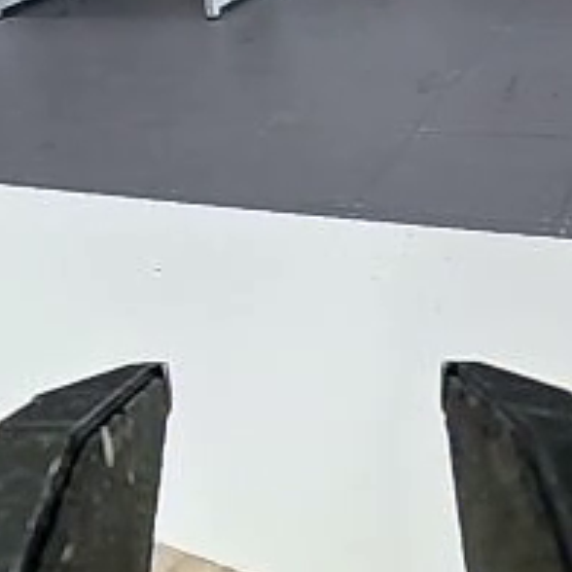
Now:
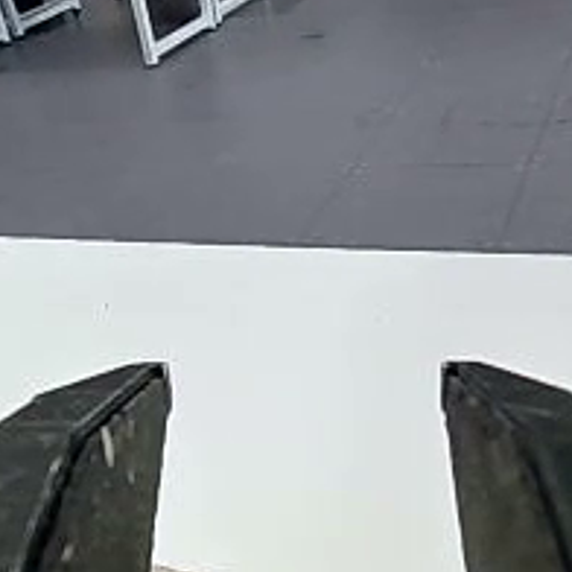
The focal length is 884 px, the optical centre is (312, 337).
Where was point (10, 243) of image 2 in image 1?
[63, 196]
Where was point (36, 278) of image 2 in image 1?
[88, 234]
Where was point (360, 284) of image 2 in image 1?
[424, 263]
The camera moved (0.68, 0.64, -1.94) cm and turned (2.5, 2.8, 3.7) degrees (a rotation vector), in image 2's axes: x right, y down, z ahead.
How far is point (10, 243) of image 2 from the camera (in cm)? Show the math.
Match in image 1: (63, 196)
Lens distortion: small
With the camera's turn undone = (63, 196) rotated by (-2.5, -2.8, -3.7) degrees = (10, 251)
Parallax in y = 251 - 243 = 8 px, too small to triangulate
Depth by eye ~ 53.5 cm
